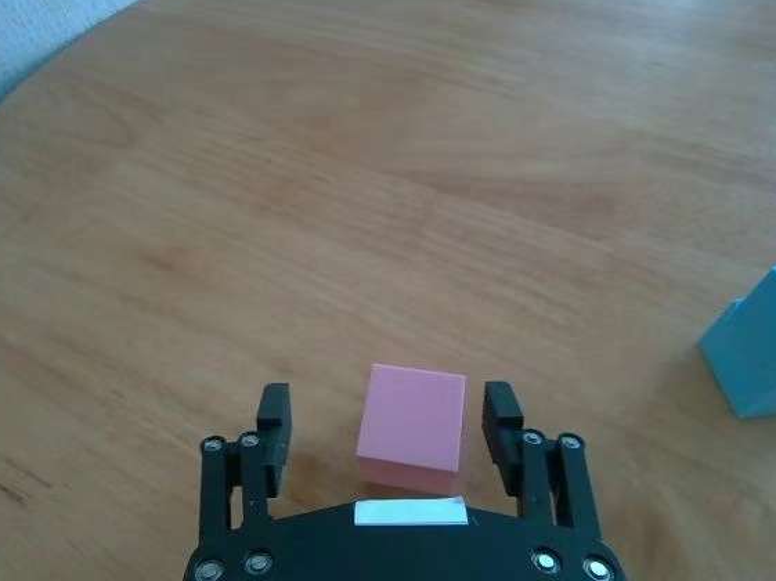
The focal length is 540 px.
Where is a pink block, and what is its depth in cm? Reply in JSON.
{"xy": [412, 414], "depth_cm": 16.5}
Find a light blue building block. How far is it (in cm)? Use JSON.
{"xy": [751, 346], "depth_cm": 16.9}
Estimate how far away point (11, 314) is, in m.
0.240
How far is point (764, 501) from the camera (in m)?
0.169
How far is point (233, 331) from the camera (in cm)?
22.4
